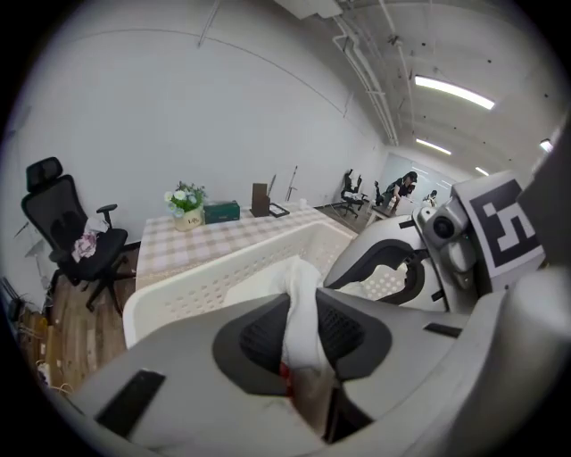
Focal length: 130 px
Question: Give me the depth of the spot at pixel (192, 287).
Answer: 0.4 ft

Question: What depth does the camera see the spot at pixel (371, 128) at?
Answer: 9.8 ft

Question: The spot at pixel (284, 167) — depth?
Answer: 6.1 ft

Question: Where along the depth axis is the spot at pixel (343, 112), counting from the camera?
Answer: 6.8 ft

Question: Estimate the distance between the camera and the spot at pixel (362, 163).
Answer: 11.9 ft

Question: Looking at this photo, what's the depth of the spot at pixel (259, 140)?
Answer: 4.6 ft

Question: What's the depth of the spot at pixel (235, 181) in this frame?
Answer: 4.9 ft

